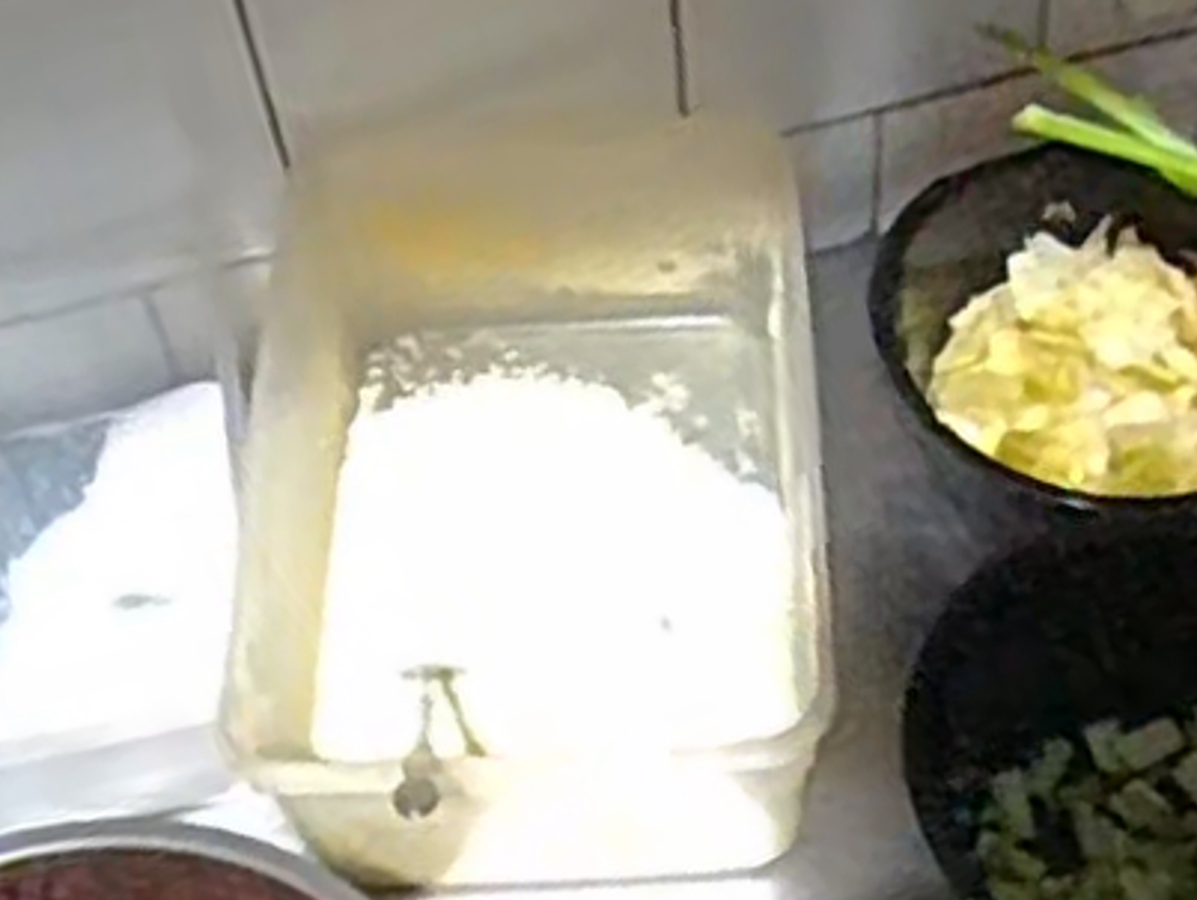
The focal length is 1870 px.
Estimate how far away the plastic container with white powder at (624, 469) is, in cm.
68.5
